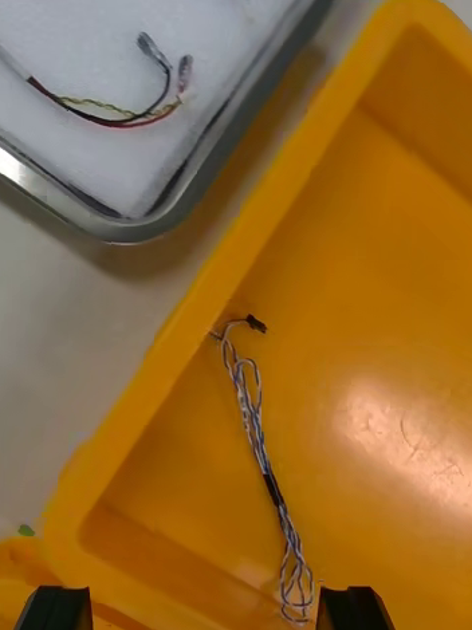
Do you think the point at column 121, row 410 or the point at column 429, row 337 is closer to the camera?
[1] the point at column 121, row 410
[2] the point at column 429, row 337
[1] the point at column 121, row 410
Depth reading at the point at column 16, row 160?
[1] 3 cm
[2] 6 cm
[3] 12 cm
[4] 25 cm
[4] 25 cm
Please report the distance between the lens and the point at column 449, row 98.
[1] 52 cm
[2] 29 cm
[2] 29 cm
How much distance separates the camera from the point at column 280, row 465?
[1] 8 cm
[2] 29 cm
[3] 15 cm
[2] 29 cm
